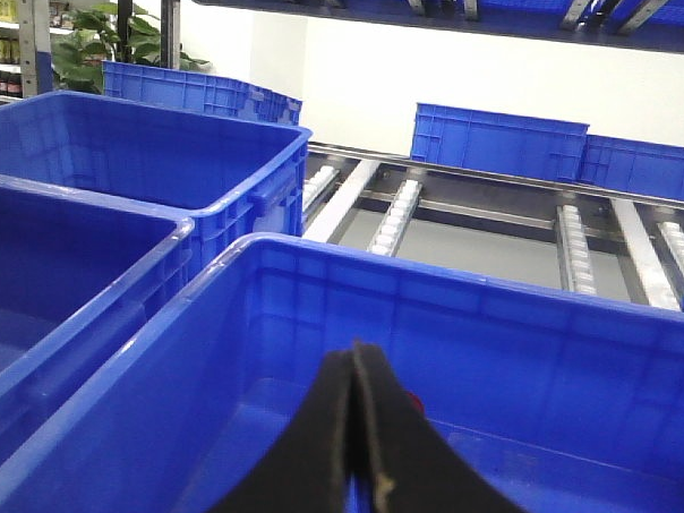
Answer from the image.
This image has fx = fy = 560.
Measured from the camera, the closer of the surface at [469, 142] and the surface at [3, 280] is the surface at [3, 280].
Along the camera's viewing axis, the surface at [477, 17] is 190 cm out.
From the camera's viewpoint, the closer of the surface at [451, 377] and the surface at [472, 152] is the surface at [451, 377].
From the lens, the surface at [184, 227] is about 50 cm away.
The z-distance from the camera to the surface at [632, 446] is 48 cm.
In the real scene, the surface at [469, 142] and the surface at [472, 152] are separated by 3 cm, point to point.
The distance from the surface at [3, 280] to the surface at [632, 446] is 64 cm.
